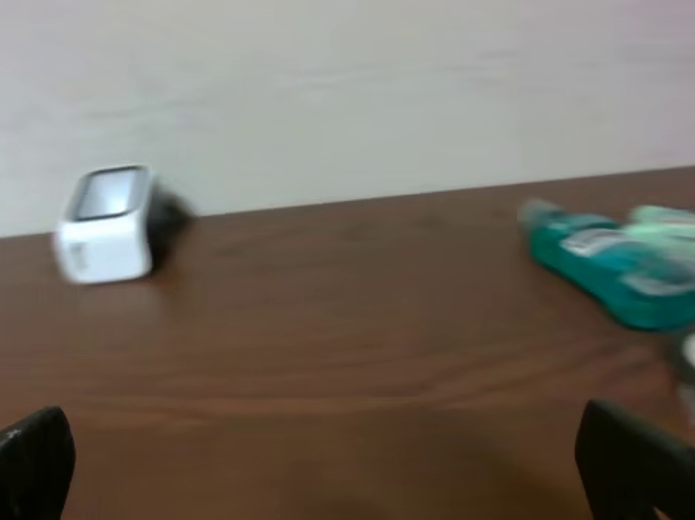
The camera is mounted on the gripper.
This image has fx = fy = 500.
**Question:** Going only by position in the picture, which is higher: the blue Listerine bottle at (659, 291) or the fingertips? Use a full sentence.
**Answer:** The blue Listerine bottle at (659, 291) is higher in the picture.

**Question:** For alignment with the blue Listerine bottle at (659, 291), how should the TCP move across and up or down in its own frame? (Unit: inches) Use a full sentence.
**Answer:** The alignment correction needed for the blue Listerine bottle at (659, 291) in the end effector's frame is 9.3 in to the right and 3.3 in down.

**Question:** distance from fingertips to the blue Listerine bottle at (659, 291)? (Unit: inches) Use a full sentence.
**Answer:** Distance from the claw tips to the blue Listerine bottle at (659, 291) is estimated at 13.5 in.

